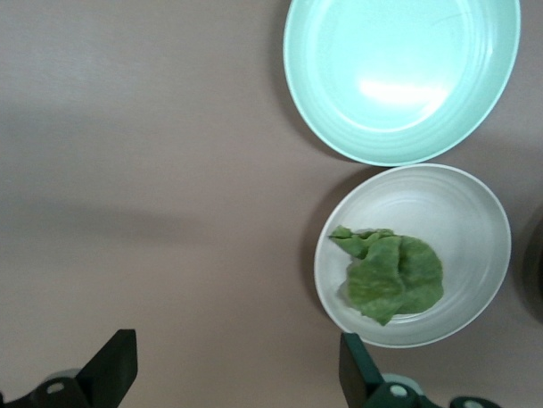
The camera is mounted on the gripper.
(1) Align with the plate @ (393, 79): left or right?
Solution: right
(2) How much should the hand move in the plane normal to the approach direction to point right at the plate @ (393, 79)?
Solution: right 132 mm, then up 175 mm
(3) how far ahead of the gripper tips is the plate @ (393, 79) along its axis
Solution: approximately 167 mm
